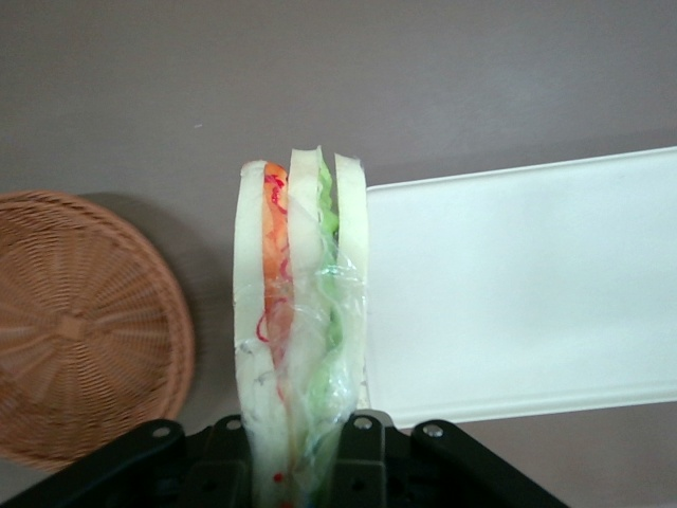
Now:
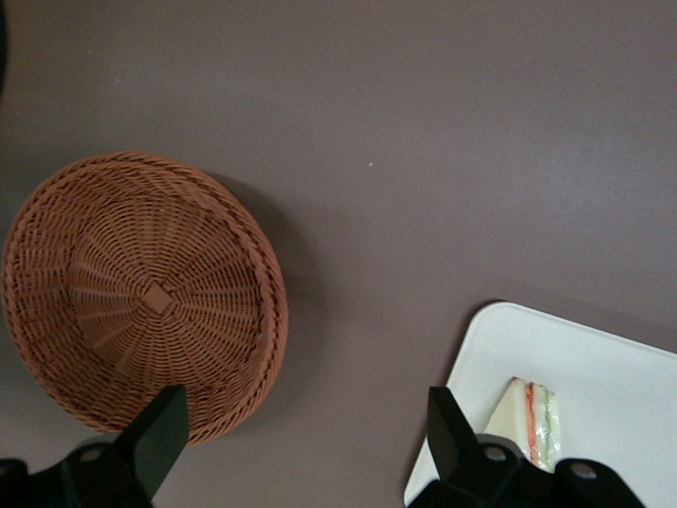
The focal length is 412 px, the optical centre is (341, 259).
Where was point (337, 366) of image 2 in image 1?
hidden
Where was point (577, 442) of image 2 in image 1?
[495, 288]
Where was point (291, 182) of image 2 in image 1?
[140, 173]
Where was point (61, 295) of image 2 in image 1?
out of view
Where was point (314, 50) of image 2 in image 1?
[105, 51]
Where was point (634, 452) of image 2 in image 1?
[546, 273]
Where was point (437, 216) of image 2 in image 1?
[274, 144]
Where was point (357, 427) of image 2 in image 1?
hidden
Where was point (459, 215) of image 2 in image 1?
[292, 134]
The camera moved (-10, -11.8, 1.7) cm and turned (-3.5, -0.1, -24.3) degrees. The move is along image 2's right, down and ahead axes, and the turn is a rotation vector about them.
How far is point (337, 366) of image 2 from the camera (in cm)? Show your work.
Match in image 1: hidden, so can't triangulate
Estimated depth ≈ 43.3 cm
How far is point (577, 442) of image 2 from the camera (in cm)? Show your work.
Match in image 1: (495, 288)
Lens distortion: small
Without the rotation = (495, 288) rotated by (3.5, 0.1, 24.3) degrees = (475, 324)
Parallax in y = 324 - 442 = -118 px
Pixels from centre = 324 - 259 = 65 px
Depth = (focal length × move down - pixels from centre × move ahead) / parallax = (412 × (-11.8) - 65 × 1.7) / (-118) = (-4861.6 - 110.5) / (-118) = -4972.1 / (-118) = 42.1 cm
